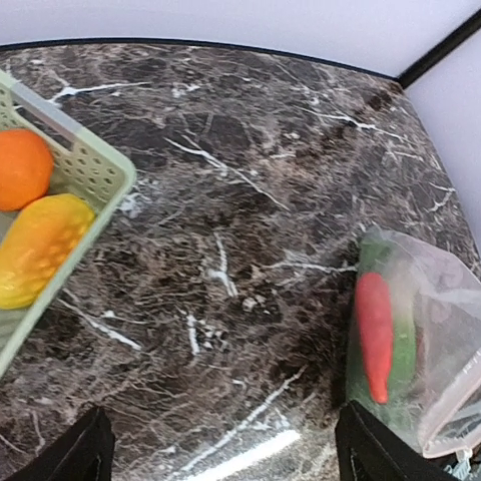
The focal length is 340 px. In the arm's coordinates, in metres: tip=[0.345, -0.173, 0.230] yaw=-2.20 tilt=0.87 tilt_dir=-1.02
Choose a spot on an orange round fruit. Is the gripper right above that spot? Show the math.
Orange round fruit: at (13, 159)
Going straight down, the gripper lands at: (122, 384)
Gap right in the picture ≈ -0.114 m
Gap up in the picture ≈ 0.163 m
Picture right, in the arm's axes = (cos(yaw), sin(yaw)) = (cos(-2.20), sin(-2.20)) = (-0.589, -0.808)
Picture up, in the arm's axes = (-sin(yaw), cos(yaw)) = (0.808, -0.589)
Move = gap right · picture right + gap up · picture up = -0.114 · (-0.589, -0.808) + 0.163 · (0.808, -0.589) = (0.199, -0.004) m
New position = tip + move = (0.345, -0.173) + (0.199, -0.004) = (0.544, -0.177) m
Length of the move = √(0.199² + (-0.004)²) = 0.199 m
Lined up (within 0.02 m)? 0.199 ≥ 0.02, so no
